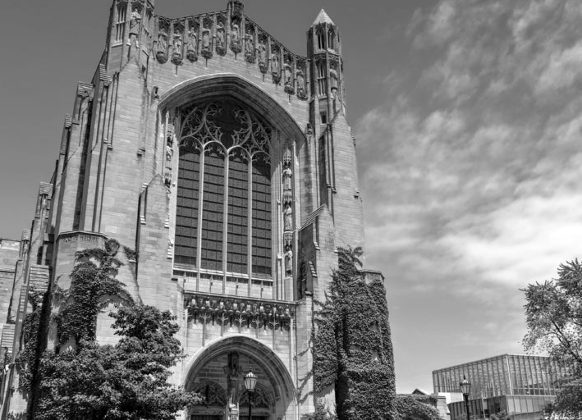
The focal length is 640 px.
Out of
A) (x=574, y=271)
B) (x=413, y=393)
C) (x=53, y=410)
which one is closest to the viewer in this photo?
(x=53, y=410)

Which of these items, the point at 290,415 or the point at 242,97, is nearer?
the point at 290,415

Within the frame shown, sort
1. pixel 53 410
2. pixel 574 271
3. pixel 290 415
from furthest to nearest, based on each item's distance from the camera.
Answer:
1. pixel 574 271
2. pixel 290 415
3. pixel 53 410

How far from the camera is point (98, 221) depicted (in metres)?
29.3

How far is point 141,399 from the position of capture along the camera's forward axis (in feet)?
75.9

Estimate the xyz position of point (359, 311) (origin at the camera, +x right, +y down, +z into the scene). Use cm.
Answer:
(352, 524, 3290)

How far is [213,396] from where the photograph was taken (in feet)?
100

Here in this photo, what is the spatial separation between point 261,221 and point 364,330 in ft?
28.5

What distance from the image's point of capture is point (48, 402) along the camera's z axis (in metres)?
24.0

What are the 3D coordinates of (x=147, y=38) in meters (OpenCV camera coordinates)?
(-7.97, -9.49, 35.46)

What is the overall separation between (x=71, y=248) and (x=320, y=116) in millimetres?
17699

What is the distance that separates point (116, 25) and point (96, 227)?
12342 millimetres

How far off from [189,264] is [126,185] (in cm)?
566

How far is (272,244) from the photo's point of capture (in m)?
36.1

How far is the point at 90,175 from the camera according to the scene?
1205 inches

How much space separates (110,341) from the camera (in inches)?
1031

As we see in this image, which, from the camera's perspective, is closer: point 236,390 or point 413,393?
point 236,390

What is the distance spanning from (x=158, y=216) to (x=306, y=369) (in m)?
10.2

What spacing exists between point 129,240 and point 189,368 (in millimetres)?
6421

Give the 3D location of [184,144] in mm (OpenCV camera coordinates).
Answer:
(-6007, -3676, 35979)

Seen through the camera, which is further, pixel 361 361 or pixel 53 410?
pixel 361 361

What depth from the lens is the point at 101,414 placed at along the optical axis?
23.8 m

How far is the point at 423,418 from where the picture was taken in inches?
1543
